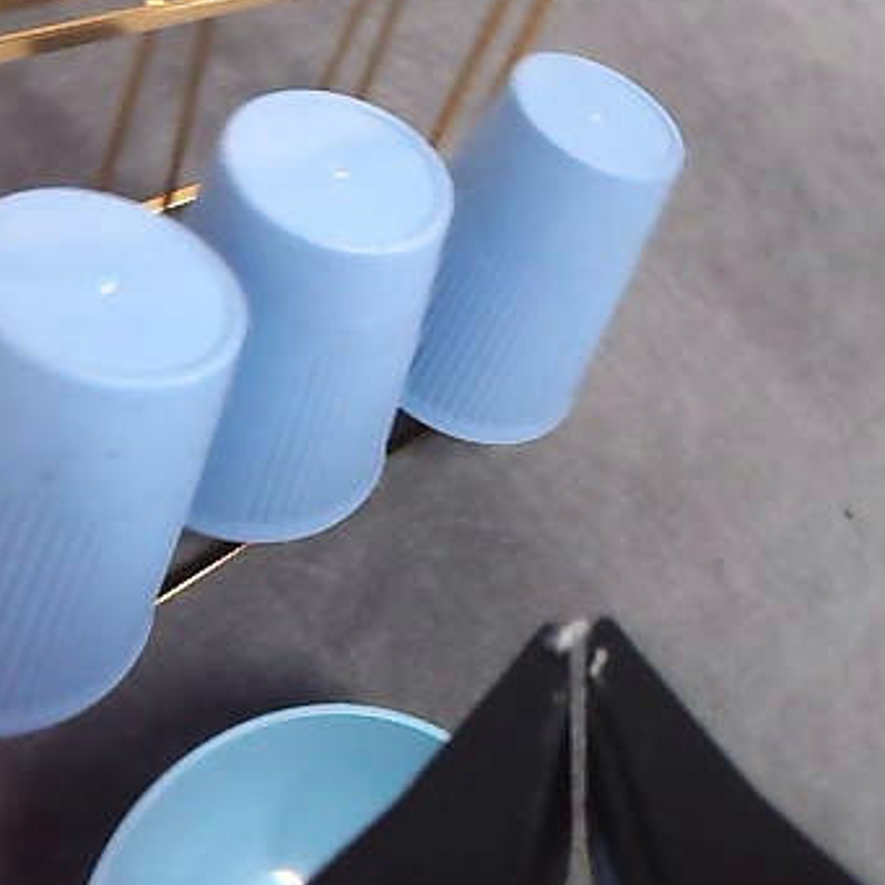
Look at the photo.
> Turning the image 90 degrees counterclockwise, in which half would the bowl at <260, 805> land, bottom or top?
bottom
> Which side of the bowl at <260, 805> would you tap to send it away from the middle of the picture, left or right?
right
